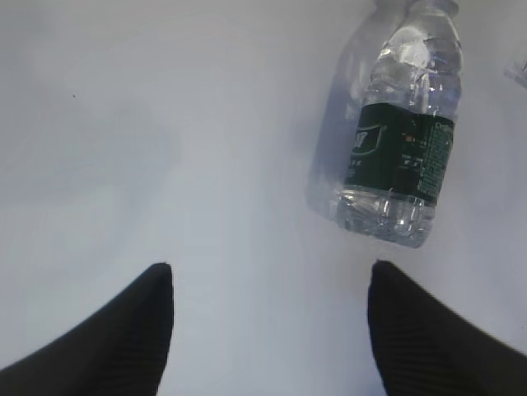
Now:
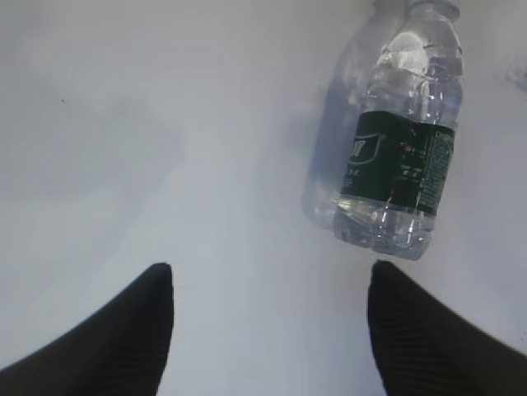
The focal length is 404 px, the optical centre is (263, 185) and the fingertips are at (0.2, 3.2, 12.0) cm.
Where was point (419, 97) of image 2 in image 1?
[419, 90]
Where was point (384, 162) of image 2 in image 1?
[386, 152]
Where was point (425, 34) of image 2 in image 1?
[425, 28]
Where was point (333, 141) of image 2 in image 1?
[336, 135]
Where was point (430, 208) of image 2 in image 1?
[430, 196]
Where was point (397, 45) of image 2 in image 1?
[397, 40]
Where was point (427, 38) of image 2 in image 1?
[427, 32]
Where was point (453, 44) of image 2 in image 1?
[452, 38]
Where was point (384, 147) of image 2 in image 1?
[385, 138]
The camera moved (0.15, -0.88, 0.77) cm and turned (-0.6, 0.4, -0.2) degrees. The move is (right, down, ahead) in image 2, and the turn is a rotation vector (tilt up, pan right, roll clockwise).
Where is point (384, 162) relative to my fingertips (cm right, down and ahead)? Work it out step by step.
In image 1: (386, 152)
Lens distortion: small
Without the rotation = (386, 152) rotated by (0.6, -0.4, 0.2) degrees = (383, 148)
Shift in y = 148 - 162 = -14 px
Pixels from centre = 148 - 185 = -37 px
Depth = (focal length * move down - pixels from centre * move ahead) / shift = (404 * (-0.88) - (-37) * 0.77) / (-14) = (-355.52 - (-28.49)) / (-14) = -327.03 / (-14) = 23.4 cm
Right of the camera = (x - centre x) * depth / focal length = (384 - 263) * 23.4 / 404 = 7.0 cm
Down from the camera = (y - centre y) * depth / focal length = (162 - 185) * 23.4 / 404 = -1.3 cm
From the fingertips = (right, down, depth) - fingertips = (7.0, -1.3, 23.4) - (0.2, 3.2, 12.0) = (6.8, -4.5, 11.4) cm
Between the fingers? no
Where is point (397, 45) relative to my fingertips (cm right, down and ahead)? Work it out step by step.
In image 1: (397, 40)
Lens distortion: small
Without the rotation = (397, 40) rotated by (0.6, -0.4, 0.2) degrees = (395, 36)
Shift in y = 36 - 45 = -9 px, too small to triangulate
Estimated depth: about 25.8 cm
Right of the camera: about 8.4 cm
Down from the camera: about -8.8 cm
From the fingertips = (right, down, depth) - fingertips = (8.4, -8.8, 25.8) - (0.2, 3.2, 12.0) = (8.2, -12.0, 13.8) cm
Between the fingers? no
